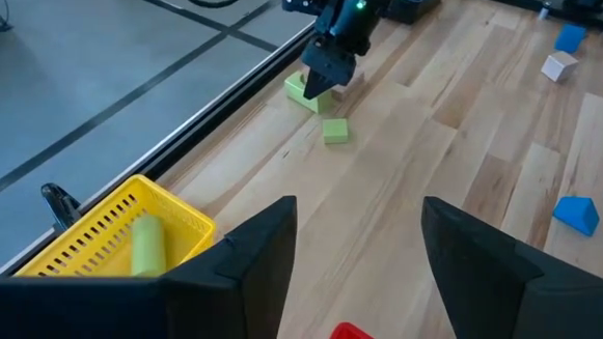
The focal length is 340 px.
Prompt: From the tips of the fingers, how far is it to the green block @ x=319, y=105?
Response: 14.4 in

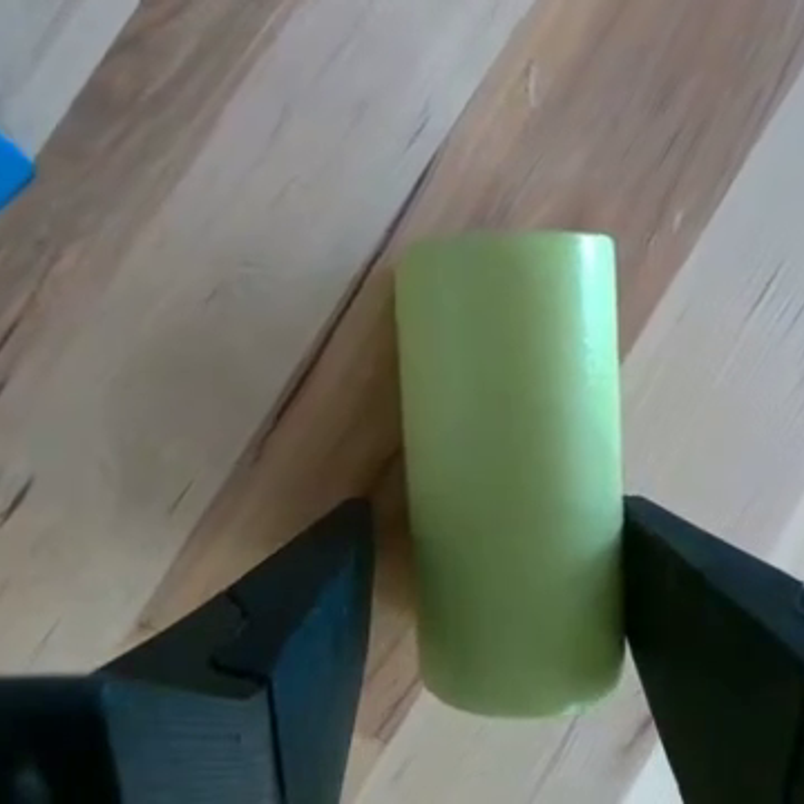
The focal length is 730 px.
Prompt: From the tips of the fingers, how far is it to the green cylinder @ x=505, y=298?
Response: 1.5 in

